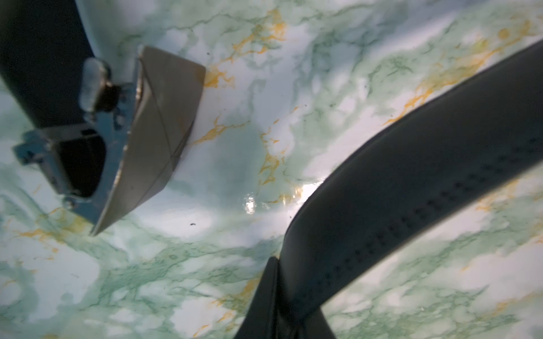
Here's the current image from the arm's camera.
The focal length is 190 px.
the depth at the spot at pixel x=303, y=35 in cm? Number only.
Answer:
8.8
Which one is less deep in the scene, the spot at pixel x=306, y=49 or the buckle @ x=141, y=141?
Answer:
buckle @ x=141, y=141
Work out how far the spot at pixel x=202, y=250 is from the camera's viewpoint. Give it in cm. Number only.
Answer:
12.7
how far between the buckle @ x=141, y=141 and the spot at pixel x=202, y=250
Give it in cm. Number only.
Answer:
8.7
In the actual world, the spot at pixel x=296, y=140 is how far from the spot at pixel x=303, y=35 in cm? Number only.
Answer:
4.7
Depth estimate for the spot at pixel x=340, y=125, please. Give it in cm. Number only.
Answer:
10.2
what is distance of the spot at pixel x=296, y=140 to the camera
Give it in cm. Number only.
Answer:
10.4
